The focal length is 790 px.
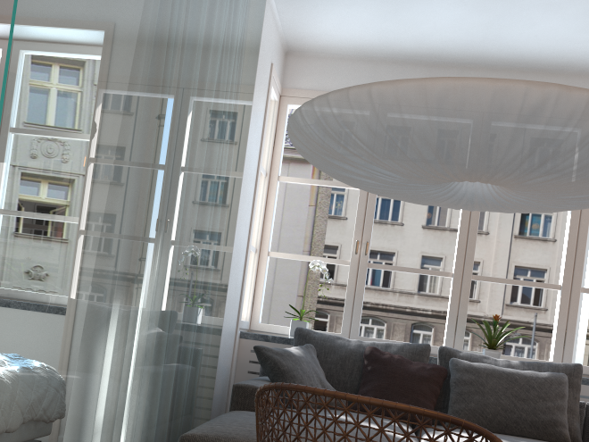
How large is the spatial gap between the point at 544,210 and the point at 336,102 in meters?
1.09

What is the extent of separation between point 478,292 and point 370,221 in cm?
5469

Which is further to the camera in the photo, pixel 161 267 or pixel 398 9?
pixel 398 9

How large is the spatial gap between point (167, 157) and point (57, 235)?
1.01 metres

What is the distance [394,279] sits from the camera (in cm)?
6108

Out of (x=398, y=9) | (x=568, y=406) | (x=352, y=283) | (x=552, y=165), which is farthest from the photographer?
(x=352, y=283)

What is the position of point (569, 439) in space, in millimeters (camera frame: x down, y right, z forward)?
(1180, 1485, 4265)

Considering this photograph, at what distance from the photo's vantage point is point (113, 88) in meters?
2.41

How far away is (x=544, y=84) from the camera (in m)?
2.40

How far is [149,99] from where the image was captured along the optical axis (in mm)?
2760

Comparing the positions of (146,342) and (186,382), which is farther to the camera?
(186,382)

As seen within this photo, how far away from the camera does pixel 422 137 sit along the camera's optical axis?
2587 millimetres

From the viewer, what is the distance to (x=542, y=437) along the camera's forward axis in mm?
4276

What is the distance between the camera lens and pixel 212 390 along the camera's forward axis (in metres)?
4.40

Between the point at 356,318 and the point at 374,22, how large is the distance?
6.19 feet

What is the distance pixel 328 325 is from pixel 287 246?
23.3 feet

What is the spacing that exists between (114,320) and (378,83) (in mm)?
1146

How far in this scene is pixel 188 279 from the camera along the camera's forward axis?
141 inches

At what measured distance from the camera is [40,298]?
6.57ft

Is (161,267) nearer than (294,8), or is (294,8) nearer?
(161,267)

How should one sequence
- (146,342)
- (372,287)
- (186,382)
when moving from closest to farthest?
1. (146,342)
2. (186,382)
3. (372,287)

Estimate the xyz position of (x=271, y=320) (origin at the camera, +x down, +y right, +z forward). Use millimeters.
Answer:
(7909, -1811, 62759)

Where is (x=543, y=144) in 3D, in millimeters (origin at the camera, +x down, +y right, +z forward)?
(-229, 759, 2517)
